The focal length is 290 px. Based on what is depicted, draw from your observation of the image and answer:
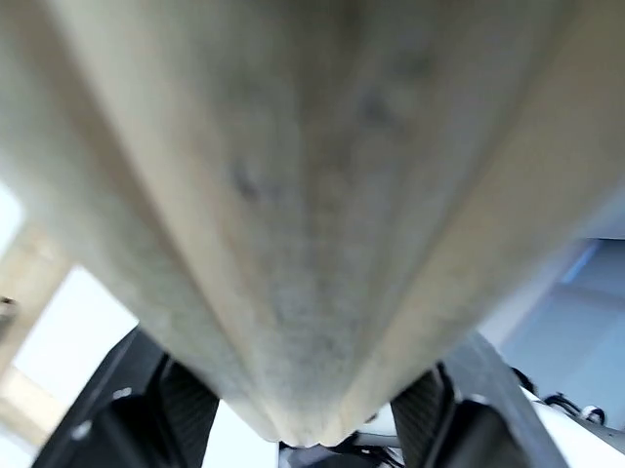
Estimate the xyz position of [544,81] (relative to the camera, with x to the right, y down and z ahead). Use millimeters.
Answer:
(24, -18, 31)

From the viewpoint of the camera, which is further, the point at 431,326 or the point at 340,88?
the point at 431,326

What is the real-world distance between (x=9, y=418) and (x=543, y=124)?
0.40 meters

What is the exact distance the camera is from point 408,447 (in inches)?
2.67

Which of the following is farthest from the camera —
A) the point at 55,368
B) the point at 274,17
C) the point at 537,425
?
the point at 55,368

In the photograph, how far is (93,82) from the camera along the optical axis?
0.104 feet

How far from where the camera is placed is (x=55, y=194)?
0.124 ft

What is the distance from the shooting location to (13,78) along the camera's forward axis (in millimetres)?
30

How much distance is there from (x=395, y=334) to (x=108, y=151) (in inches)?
2.06

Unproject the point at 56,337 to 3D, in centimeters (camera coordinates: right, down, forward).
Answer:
(-30.8, 10.5, 35.2)

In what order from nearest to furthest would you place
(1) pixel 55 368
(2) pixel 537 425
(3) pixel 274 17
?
(3) pixel 274 17 < (2) pixel 537 425 < (1) pixel 55 368

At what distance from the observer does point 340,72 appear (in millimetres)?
30

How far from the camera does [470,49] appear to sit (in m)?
0.03

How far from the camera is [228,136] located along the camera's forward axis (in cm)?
3.4

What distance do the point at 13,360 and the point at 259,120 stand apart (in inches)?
16.35

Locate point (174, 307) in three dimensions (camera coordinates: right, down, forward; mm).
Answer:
(-24, 10, 50)

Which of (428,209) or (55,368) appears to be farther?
(55,368)

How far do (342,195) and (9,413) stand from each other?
0.38 meters

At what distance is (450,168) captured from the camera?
36 millimetres

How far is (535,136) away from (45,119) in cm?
5.6

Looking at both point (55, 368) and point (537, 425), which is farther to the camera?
point (55, 368)

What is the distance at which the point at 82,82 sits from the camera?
0.104 feet
